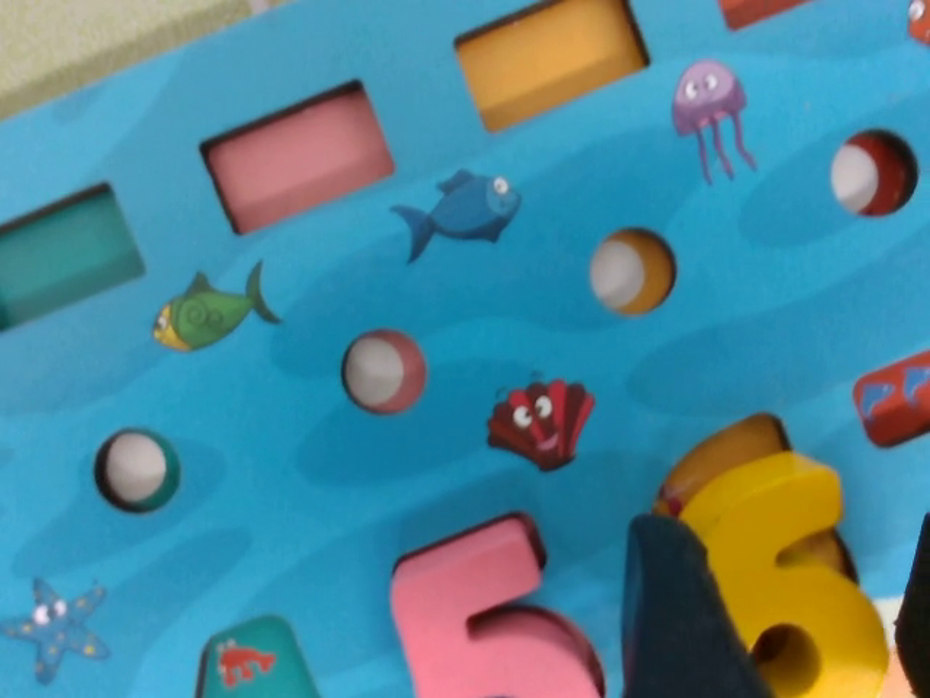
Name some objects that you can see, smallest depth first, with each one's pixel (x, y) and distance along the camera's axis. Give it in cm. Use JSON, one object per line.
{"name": "pink number five", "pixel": [457, 640], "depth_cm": 12.5}
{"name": "blue puzzle board", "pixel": [542, 316], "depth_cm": 13.1}

